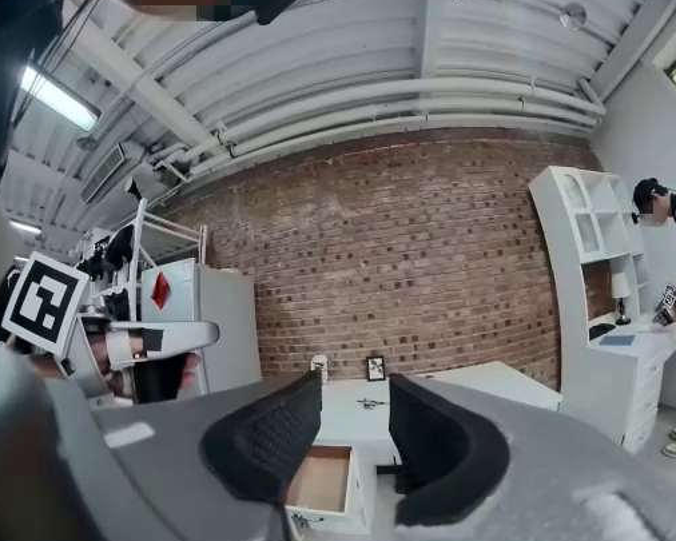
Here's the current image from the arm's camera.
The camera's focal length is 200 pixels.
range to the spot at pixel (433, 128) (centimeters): 129.2
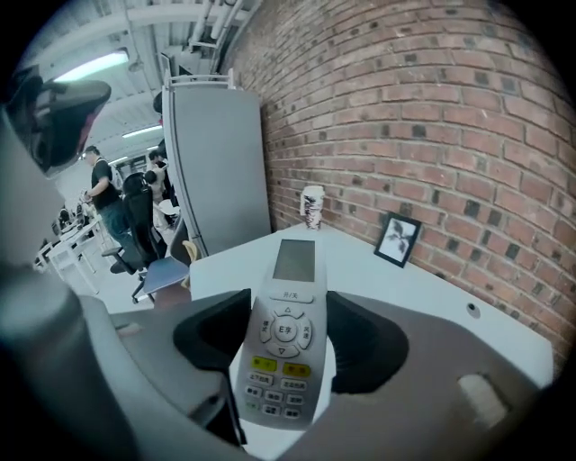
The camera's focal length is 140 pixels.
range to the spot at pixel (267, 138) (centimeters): 79.6
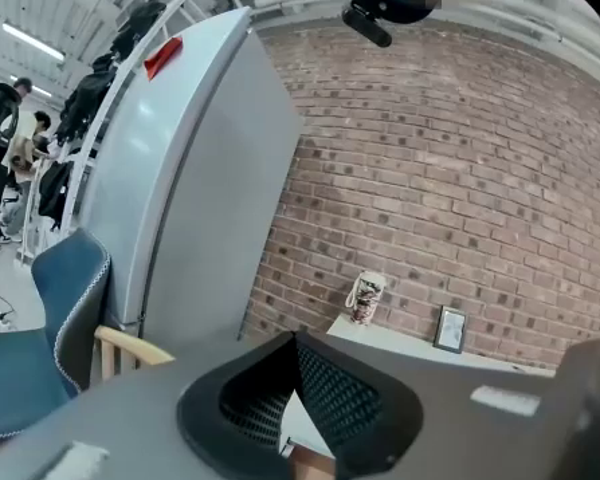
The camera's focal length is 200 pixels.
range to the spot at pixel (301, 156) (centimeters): 88.0
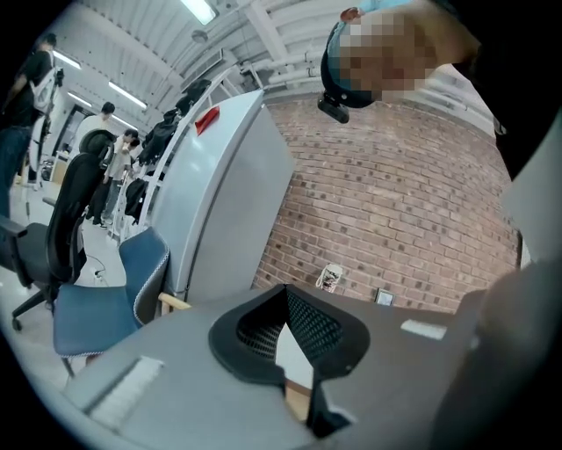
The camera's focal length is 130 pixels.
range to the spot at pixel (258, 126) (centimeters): 47.1
